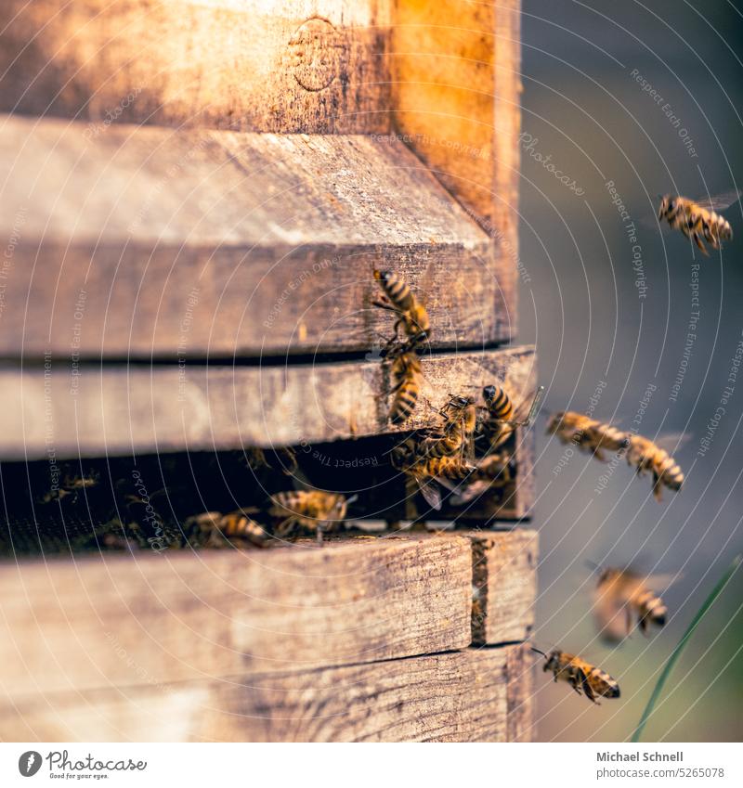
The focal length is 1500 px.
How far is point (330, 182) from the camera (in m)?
0.232
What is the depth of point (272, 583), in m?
0.219
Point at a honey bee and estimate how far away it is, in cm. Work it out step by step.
Location: (587, 433)
Endpoints: (550, 421), (627, 445)
Size in the image = sqrt((627 - 550)^2 + (445 - 421)^2) = 81 px
Real size ≈ 1.4 cm
Depth = focal length * real size / size in the image = 1500 * 1.4 / 81 = 25.9 cm
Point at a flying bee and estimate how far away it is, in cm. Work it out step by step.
Location: (307, 511)
Endpoints: (270, 514), (355, 499)
Size in the image = sqrt((355 - 270)^2 + (514 - 499)^2) = 86 px
Real size ≈ 1.4 cm
Depth = focal length * real size / size in the image = 1500 * 1.4 / 86 = 24.4 cm
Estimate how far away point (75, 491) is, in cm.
22.7
